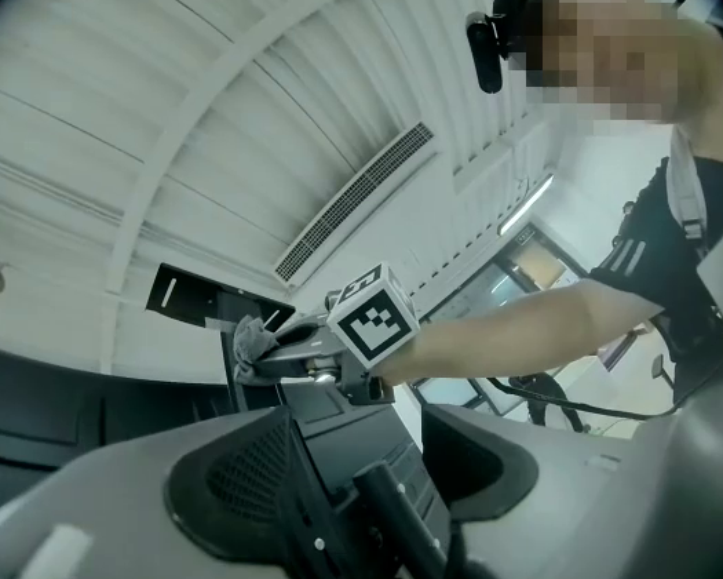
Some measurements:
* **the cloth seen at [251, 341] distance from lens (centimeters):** 20
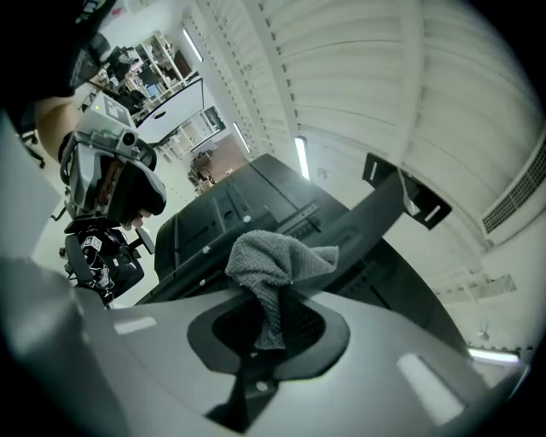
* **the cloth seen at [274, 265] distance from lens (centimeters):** 9
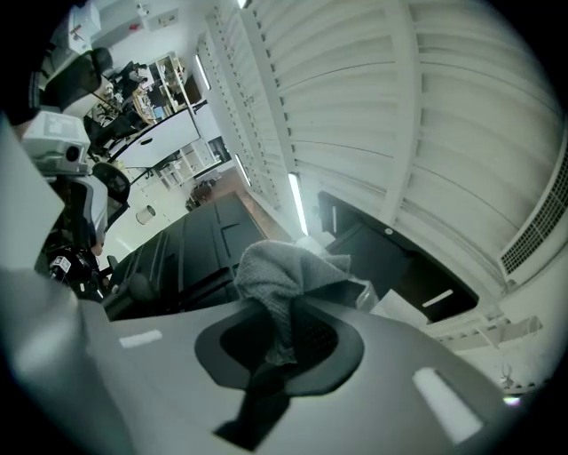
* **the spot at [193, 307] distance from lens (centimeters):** 19
